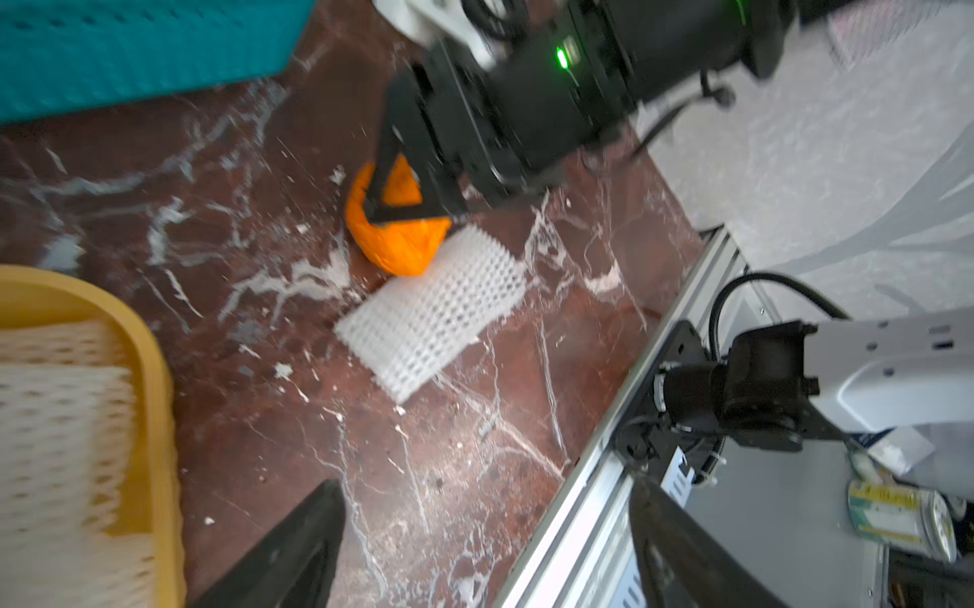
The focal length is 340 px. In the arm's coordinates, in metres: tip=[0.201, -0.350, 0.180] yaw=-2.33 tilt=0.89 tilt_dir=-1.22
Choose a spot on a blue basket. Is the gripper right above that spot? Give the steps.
Blue basket: at (86, 53)
Spot straight below the gripper: (366, 448)
Offset right in the picture: about -0.162 m
Offset up in the picture: about 0.181 m
Picture right, in the arm's axes = (cos(yaw), sin(yaw)) = (cos(-2.33), sin(-2.33)) = (-0.688, -0.725)
Picture up, in the arm's axes = (-sin(yaw), cos(yaw)) = (0.725, -0.688)
Move = offset right * picture right + offset up * picture up = -0.162 * (-0.688, -0.725) + 0.181 * (0.725, -0.688) = (0.243, -0.007) m
Goal = tip + move = (0.201, -0.350) + (0.243, -0.007) = (0.444, -0.357) m
Distance to move = sqrt(0.243^2 + (-0.007)^2) = 0.243 m
Lined up (within 0.02 m)? 0.243 >= 0.02, so no
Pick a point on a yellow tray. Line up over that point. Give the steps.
Yellow tray: at (150, 497)
Spot straight below the gripper: (366, 448)
Offset right in the picture: about -0.095 m
Offset up in the picture: about -0.009 m
Picture right, in the arm's axes = (cos(yaw), sin(yaw)) = (cos(-2.33), sin(-2.33)) = (-0.688, -0.725)
Picture up, in the arm's axes = (-sin(yaw), cos(yaw)) = (0.725, -0.688)
Move = offset right * picture right + offset up * picture up = -0.095 * (-0.688, -0.725) + (-0.009) * (0.725, -0.688) = (0.059, 0.075) m
Goal = tip + move = (0.201, -0.350) + (0.059, 0.075) = (0.260, -0.275) m
Distance to move = sqrt(0.059^2 + 0.075^2) = 0.095 m
Lined up before moving (within 0.02 m)? 0.095 >= 0.02, so no
